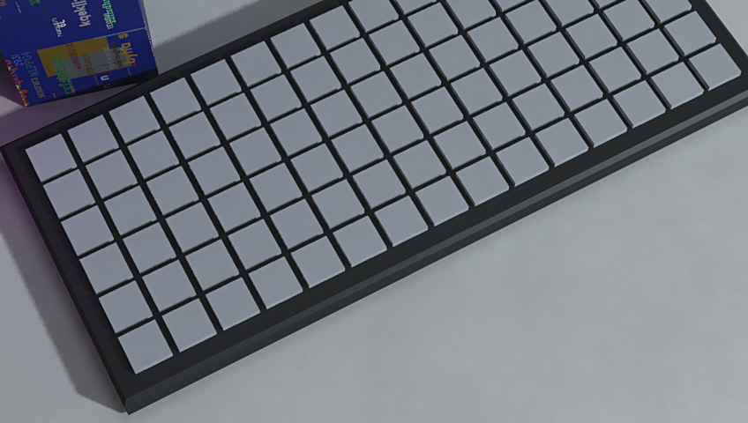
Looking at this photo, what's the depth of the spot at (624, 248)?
620 mm.
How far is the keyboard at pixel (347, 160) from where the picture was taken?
620 mm.
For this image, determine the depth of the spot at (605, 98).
635 mm.
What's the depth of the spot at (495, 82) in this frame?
639 mm.
